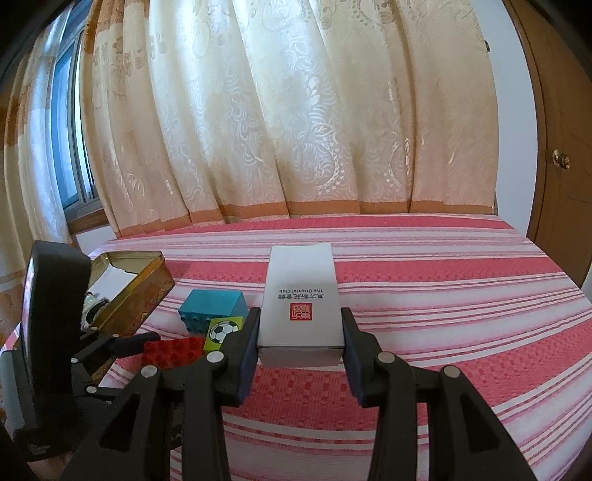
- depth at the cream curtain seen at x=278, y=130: 399 mm
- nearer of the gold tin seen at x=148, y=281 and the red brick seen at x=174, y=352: the red brick
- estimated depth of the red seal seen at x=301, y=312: 110 mm
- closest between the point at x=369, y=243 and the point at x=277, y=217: the point at x=369, y=243
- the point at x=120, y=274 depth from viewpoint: 322 mm
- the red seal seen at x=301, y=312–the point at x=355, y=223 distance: 341 mm
